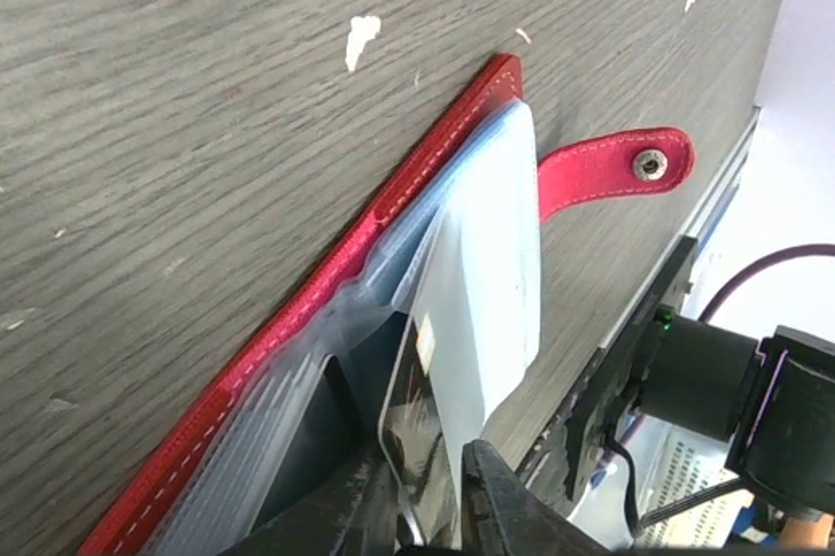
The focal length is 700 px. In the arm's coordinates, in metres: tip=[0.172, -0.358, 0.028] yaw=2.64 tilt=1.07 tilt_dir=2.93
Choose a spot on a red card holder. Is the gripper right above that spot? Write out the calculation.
Red card holder: at (597, 168)
Going straight down, the gripper lands at: (421, 445)
Gap right in the picture ≈ 0.099 m
Gap up in the picture ≈ 0.029 m
Picture right, in the arm's axes = (cos(yaw), sin(yaw)) = (cos(2.64), sin(2.64)) = (-0.877, 0.481)
Picture up, in the arm's axes = (-sin(yaw), cos(yaw)) = (-0.481, -0.877)
Move = gap right × picture right + gap up × picture up = 0.099 × (-0.877, 0.481) + 0.029 × (-0.481, -0.877) = (-0.101, 0.022) m
Goal = tip + move = (0.172, -0.358) + (-0.101, 0.022) = (0.071, -0.336) m
Length of the move = √((-0.101)² + 0.022²) = 0.103 m
Lined up (within 0.02 m)? 0.103 ≥ 0.02, so no
